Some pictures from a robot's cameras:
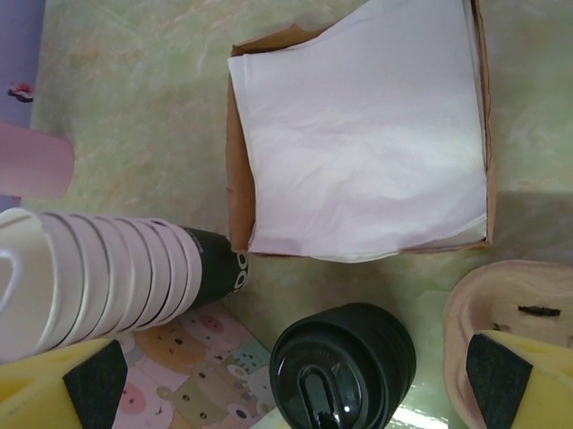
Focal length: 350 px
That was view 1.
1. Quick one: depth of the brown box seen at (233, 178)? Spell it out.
Thirty-three centimetres
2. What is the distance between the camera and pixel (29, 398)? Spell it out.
Six centimetres
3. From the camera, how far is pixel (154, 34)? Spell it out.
Forty-eight centimetres
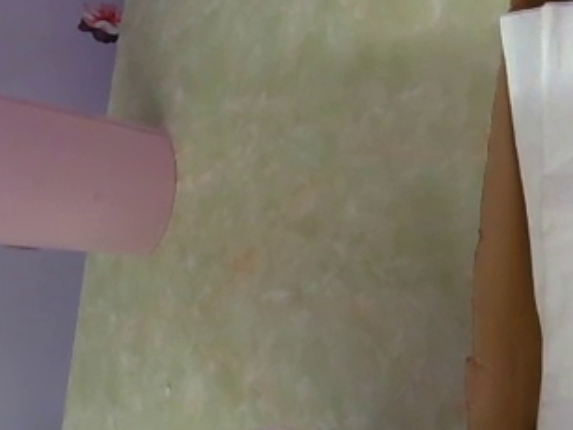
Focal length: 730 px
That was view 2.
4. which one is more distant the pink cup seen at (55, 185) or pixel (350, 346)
The pink cup seen at (55, 185)
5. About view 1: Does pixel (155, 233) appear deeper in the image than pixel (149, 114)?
No
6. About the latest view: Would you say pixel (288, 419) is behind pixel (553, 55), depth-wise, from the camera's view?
Yes
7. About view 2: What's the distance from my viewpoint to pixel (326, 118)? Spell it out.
Forty-three centimetres
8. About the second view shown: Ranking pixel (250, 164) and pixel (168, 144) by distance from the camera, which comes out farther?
Pixel (168, 144)
